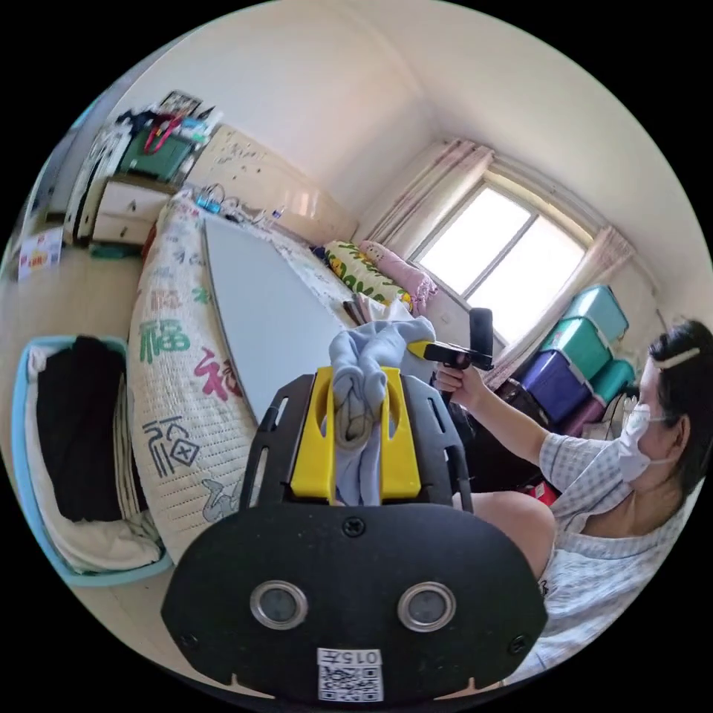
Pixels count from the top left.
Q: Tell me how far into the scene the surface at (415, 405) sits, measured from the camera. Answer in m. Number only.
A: 0.091
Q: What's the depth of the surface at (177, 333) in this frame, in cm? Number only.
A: 26.8
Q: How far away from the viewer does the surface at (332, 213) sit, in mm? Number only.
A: 1982
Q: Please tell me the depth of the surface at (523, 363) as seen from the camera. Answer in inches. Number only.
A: 51.8
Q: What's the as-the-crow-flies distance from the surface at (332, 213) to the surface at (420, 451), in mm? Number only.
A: 2593
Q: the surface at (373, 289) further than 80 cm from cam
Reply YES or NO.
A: YES
